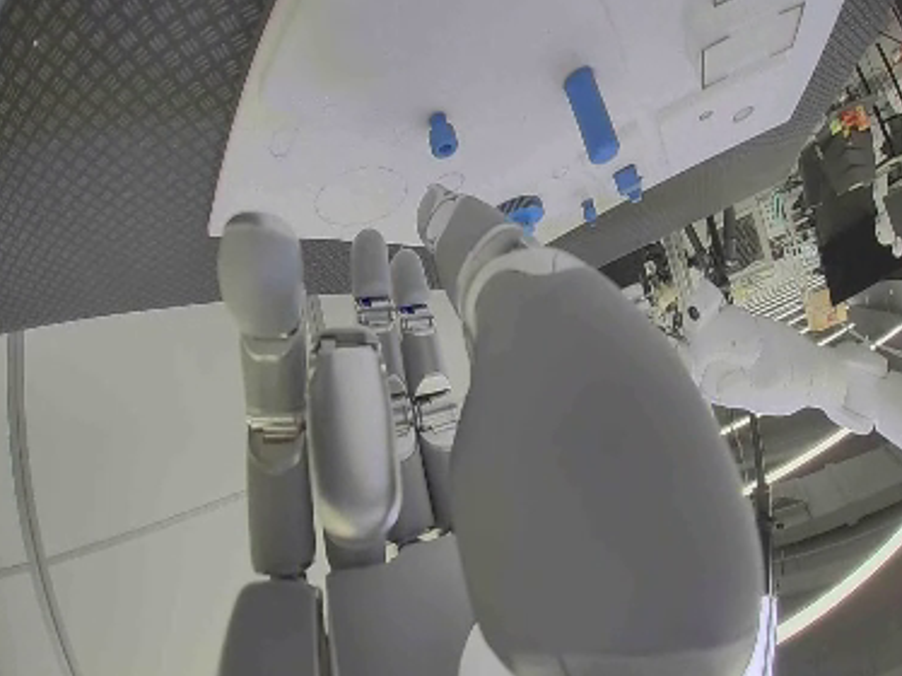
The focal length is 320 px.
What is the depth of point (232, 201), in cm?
14.9
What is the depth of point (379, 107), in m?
0.138
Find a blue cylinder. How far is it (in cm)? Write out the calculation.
Pixel: (582, 90)
Endpoints: (575, 70), (608, 161)
Size in pixels = √((608 − 575)² + (161 − 70)²) = 97 px
Real size ≈ 4.4 cm
Distance from the camera = focal length × real size ÷ size in pixels = 320 × 4.4 ÷ 97 = 14.5 cm
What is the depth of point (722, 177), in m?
0.386
